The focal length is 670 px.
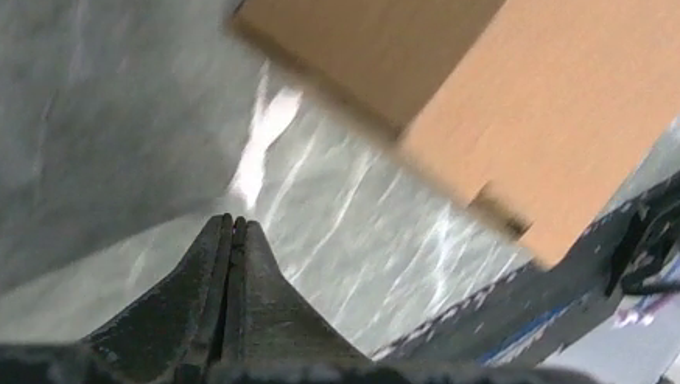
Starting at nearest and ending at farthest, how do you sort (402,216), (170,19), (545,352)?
1. (170,19)
2. (402,216)
3. (545,352)

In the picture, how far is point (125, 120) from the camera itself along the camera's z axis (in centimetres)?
12.7

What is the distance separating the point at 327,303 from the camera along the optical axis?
0.223m

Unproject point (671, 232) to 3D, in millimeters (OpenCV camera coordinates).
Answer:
(196, 23, 426)

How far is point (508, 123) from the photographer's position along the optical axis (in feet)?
0.390

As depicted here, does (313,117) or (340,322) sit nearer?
(313,117)

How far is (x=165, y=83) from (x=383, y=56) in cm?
4.6

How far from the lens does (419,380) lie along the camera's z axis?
3.5cm

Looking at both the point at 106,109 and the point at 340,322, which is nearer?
the point at 106,109

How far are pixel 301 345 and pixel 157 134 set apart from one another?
0.071 m

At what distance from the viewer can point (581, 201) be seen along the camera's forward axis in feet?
0.521

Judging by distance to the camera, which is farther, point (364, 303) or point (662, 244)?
point (662, 244)

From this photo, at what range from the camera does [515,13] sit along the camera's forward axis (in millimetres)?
103

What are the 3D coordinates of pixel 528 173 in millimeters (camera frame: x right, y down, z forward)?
(36, -4, 133)

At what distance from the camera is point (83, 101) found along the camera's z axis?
11.9cm

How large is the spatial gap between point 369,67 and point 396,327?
0.179 metres

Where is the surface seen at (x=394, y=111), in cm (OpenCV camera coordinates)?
(0.8, -1.2, 10.3)

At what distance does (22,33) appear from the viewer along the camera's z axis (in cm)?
10.4

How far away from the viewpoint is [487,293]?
314 millimetres

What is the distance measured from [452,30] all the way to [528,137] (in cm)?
3.2

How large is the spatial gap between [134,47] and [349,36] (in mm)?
40

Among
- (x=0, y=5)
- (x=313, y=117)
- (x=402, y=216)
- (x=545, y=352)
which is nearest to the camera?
(x=0, y=5)

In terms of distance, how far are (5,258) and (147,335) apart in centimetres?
6.2
